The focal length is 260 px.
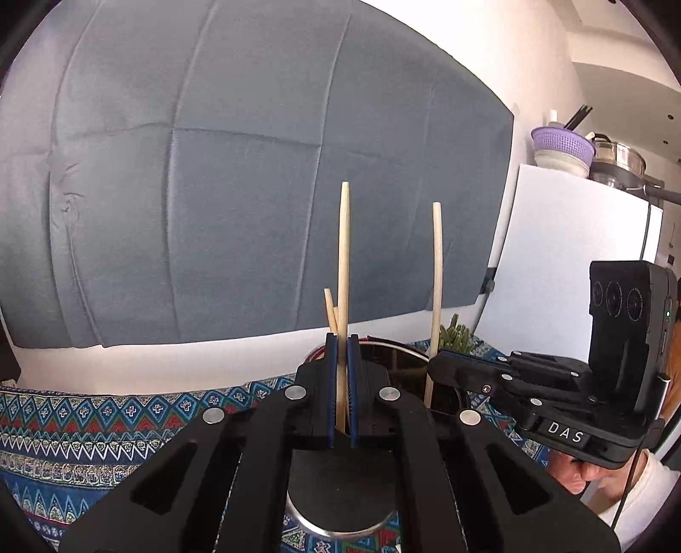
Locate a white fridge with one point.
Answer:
[575,255]

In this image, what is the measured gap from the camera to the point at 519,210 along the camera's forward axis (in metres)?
0.66

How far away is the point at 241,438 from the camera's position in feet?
0.21

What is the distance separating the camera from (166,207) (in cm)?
27.1

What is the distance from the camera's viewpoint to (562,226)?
54.3 centimetres

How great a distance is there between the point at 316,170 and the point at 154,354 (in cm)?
37.9

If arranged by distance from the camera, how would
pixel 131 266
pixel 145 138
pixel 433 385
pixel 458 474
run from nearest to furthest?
pixel 458 474, pixel 433 385, pixel 145 138, pixel 131 266

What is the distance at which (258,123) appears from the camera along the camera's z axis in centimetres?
28.9

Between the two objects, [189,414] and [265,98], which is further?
[265,98]

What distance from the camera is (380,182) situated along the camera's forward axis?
0.42m

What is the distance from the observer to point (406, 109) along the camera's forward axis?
0.39 meters

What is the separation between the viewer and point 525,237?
2.149 feet

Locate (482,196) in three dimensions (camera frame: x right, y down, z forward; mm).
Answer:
(372, -209, 586)

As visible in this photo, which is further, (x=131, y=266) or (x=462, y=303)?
(x=462, y=303)

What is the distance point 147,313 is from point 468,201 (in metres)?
0.68

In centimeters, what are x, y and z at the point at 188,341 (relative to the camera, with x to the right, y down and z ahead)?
(-23.6, 10.0, 35.3)

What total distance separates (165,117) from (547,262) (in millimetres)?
918

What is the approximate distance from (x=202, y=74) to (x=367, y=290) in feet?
1.49

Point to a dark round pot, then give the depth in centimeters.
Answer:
[404,362], 18.8 centimeters

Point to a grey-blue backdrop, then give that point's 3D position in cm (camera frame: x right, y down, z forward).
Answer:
[255, 170], at (-11.0, -14.0, 31.3)

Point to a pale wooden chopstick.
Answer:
(344,255)
